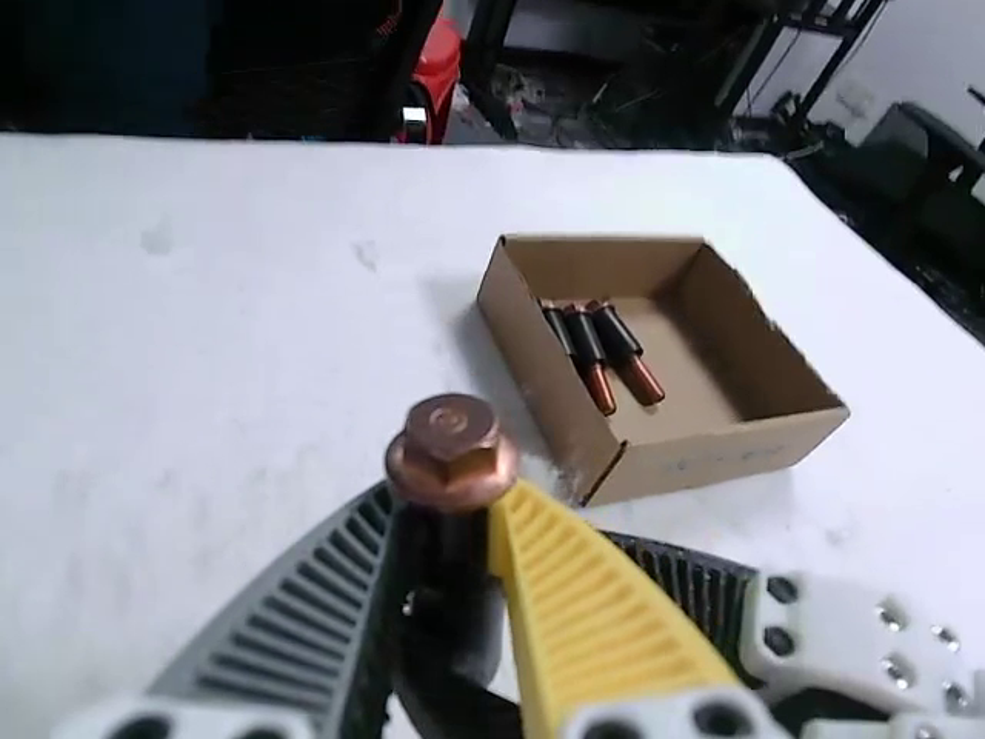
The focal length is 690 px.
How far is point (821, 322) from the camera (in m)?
0.526
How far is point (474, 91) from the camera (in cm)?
243.2
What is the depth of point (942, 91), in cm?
250.7
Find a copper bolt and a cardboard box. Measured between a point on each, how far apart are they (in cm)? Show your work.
Copper bolt: at (450, 461), depth ~ 11.0 cm
Cardboard box: at (747, 408), depth ~ 41.8 cm
Offset in the image plane ~ 16.0 cm
Depth offset = 41.8 - 11.0 = 30.8 cm
Total distance = sqrt(offset in the image plane**2 + depth offset**2) = sqrt(16.0**2 + 30.8**2) = 34.7 cm
